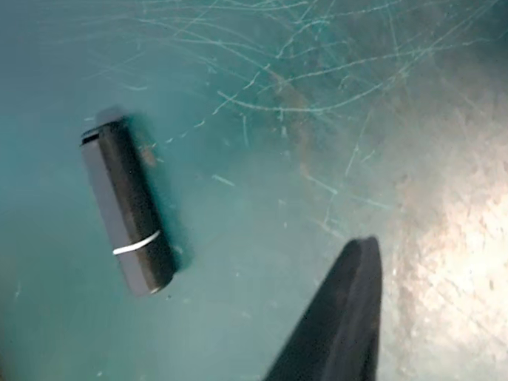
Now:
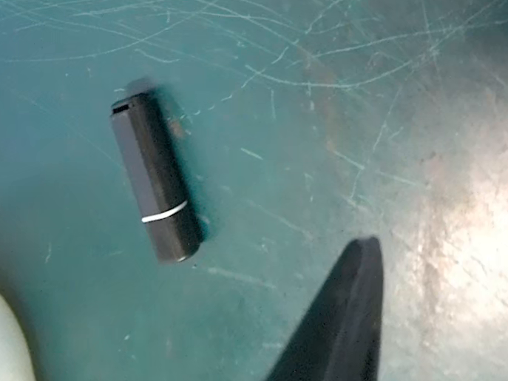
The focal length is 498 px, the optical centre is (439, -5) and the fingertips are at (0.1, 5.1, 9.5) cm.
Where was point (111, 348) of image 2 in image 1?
out of view
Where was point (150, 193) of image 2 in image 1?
[121, 224]
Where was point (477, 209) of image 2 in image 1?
[450, 231]
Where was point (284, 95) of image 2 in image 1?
[256, 120]
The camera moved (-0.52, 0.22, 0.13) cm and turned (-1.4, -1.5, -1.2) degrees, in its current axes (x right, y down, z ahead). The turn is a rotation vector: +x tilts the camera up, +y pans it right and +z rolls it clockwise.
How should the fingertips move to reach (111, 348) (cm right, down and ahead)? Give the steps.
Same point in image 1: out of view, so can't triangulate
Depth ≈ 21.2 cm
Right of the camera ≈ -14.0 cm
Down from the camera ≈ 14.1 cm
Offset = (right, down, depth) − fingertips = (-14.0, 14.1, 21.2) − (0.1, 5.1, 9.5) = (-14.1, 9.0, 11.7) cm
If I closed now, would that point be between the fingertips? no
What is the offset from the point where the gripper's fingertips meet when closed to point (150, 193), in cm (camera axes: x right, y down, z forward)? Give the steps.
Same point in image 1: (121, 224)
Lens distortion: small
Without the rotation = (121, 224) rotated by (1.4, 1.5, 1.2) degrees = (138, 200)
Disparity in x = 138 − 150 = -12 px
Pixels from centre = 138 − 439 = -301 px
Depth = (focal length × move right − pixels from centre × move ahead) ÷ disparity = (498 × (-0.52) − (-301) × 0.13) ÷ (-12) = (-258.96 − (-39.13)) ÷ (-12) = -219.83 ÷ (-12) = 18.3 cm
Right of the camera ≈ -10.7 cm
Down from the camera ≈ 6.8 cm
Offset = (right, down, depth) − fingertips = (-10.7, 6.8, 18.3) − (0.1, 5.1, 9.5) = (-10.8, 1.7, 8.8) cm
If I closed now, would that point be between the fingertips? no
